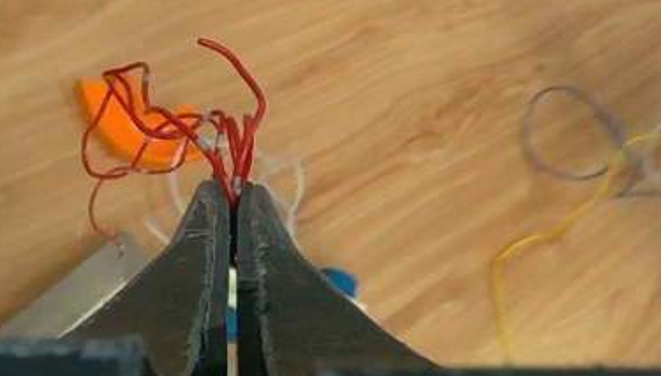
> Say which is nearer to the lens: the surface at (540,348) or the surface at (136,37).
The surface at (136,37).
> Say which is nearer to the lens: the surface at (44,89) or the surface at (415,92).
The surface at (44,89).
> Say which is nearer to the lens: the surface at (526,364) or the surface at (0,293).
The surface at (0,293).
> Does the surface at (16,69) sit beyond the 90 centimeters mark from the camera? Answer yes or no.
No.
